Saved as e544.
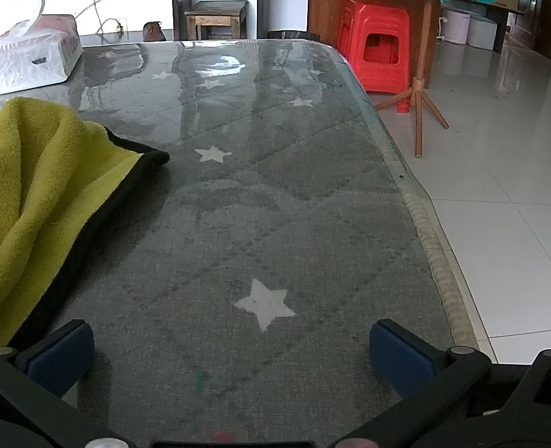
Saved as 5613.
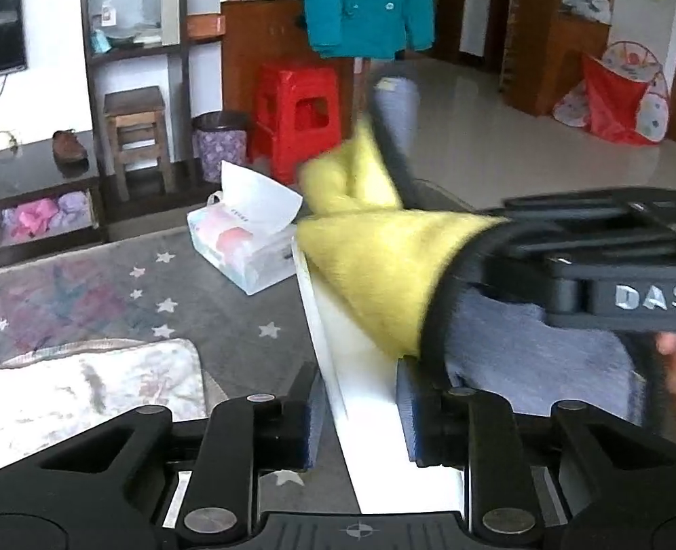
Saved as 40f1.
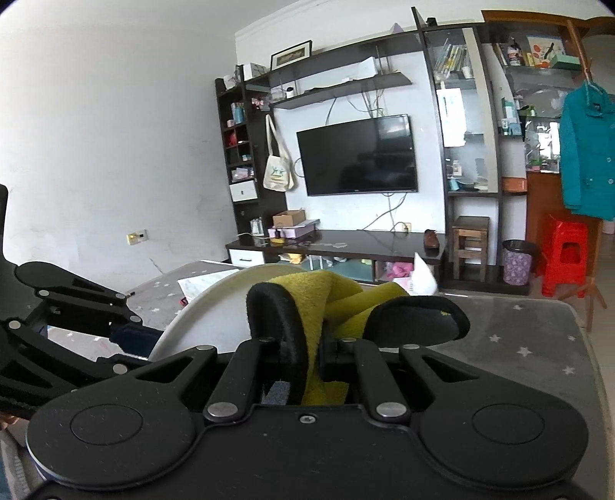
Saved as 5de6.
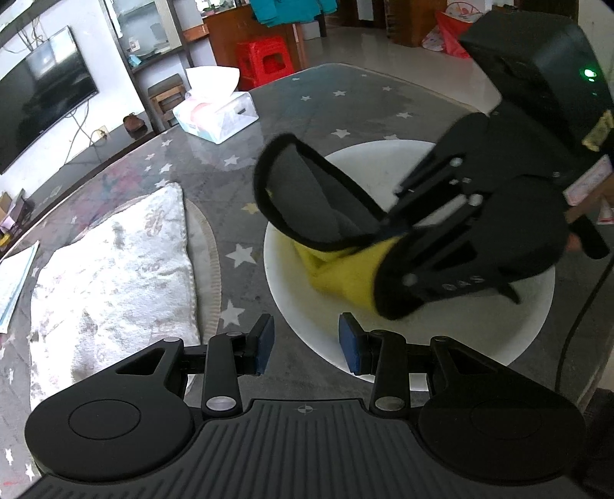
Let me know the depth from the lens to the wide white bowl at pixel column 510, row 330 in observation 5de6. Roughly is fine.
14 centimeters
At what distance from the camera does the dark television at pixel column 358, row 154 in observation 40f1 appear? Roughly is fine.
226 centimeters
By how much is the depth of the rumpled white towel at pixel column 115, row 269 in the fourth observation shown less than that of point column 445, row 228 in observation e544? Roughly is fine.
106 centimeters
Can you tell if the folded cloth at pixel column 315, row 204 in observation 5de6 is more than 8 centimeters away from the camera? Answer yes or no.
yes
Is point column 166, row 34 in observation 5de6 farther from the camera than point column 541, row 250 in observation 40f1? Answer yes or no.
no
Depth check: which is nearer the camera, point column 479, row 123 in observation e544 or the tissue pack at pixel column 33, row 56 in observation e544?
the tissue pack at pixel column 33, row 56 in observation e544
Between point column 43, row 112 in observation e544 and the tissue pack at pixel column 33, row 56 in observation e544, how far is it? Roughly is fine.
22 centimeters
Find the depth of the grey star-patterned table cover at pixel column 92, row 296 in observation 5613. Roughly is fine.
51 centimeters
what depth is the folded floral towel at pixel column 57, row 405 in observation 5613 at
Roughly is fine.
38 centimeters
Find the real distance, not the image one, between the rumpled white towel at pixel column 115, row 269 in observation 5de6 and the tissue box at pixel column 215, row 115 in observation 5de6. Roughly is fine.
24 centimeters
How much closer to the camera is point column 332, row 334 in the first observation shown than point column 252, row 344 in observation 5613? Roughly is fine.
31 centimeters
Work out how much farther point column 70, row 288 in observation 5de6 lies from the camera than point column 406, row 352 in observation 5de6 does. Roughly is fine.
18 centimeters
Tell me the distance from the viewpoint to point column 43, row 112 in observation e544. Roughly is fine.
19 centimeters
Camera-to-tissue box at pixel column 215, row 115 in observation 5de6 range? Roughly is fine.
36 centimeters
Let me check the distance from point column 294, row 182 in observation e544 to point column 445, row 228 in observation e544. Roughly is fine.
123 centimeters
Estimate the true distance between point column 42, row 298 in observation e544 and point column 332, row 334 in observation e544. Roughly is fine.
11 centimeters
